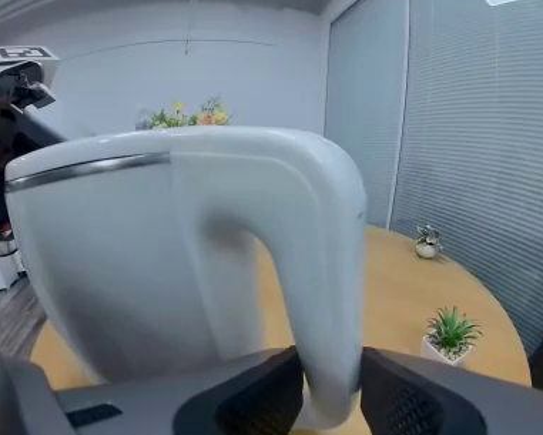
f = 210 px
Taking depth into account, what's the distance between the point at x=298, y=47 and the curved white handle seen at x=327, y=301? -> 249.4cm.
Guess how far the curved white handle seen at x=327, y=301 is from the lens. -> 7.9cm.
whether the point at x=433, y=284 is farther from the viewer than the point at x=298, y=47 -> No.
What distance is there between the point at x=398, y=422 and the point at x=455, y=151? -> 109.2cm.
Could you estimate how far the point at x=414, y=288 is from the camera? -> 36.5cm.
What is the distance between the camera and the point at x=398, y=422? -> 5.2cm.
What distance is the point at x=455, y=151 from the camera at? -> 72.6cm.
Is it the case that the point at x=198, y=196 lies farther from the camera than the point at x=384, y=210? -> No.
